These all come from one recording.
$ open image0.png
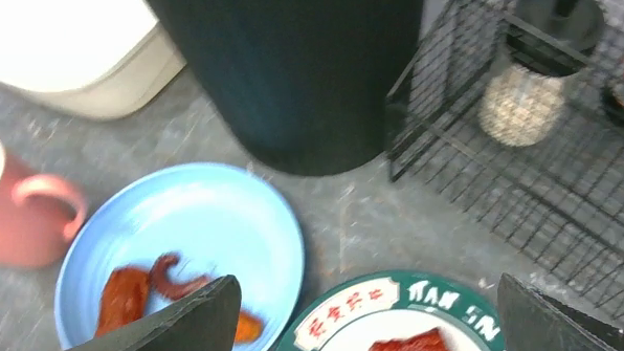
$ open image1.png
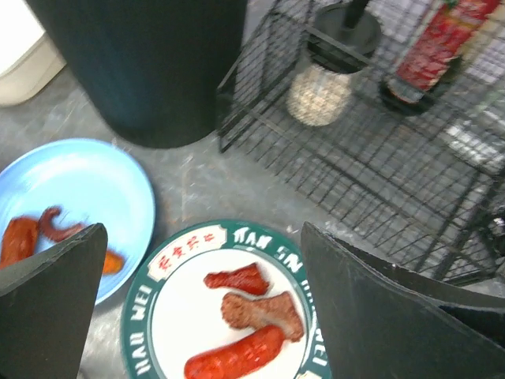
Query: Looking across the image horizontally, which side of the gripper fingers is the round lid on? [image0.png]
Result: right
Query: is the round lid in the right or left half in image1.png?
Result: right
